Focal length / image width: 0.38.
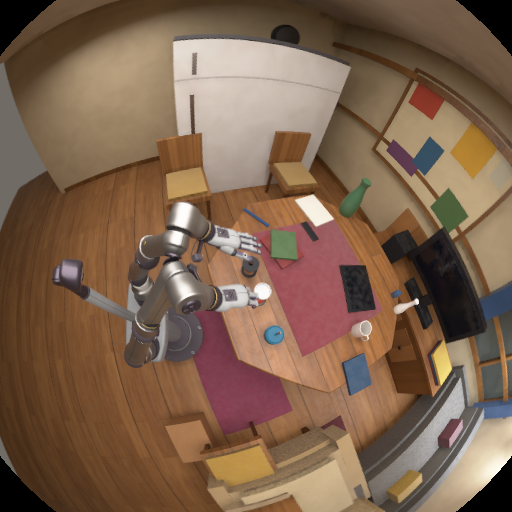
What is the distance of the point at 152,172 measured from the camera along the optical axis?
263.7 centimetres

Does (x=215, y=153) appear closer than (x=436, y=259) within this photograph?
No

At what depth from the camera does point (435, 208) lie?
4.932ft

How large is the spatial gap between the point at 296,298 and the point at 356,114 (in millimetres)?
2911

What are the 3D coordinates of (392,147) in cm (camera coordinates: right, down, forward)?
(172.3, -136.9, 178.0)

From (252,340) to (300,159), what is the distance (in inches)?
90.62

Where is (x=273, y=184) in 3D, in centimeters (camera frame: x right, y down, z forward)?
(26.4, -108.1, 281.9)

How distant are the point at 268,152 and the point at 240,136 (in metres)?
0.476

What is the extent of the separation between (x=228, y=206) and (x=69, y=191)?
3083mm

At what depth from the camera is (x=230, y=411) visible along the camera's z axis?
138.8 cm

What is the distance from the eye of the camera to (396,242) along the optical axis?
155.1 cm

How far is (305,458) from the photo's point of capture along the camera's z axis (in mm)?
871

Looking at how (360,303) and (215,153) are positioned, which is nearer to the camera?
(360,303)

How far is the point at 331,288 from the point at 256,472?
4.920ft

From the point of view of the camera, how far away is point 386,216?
2361 mm

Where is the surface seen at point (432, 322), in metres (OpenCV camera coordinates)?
(1.873, 0.706, 1.392)

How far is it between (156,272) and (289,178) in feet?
6.031

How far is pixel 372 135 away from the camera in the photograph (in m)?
2.086

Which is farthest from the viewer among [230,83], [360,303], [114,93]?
[114,93]

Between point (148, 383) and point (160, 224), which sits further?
point (160, 224)

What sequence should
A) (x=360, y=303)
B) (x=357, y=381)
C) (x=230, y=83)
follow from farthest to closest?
(x=230, y=83)
(x=360, y=303)
(x=357, y=381)

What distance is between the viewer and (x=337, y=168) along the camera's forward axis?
3012mm

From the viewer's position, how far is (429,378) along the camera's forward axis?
1.151 meters
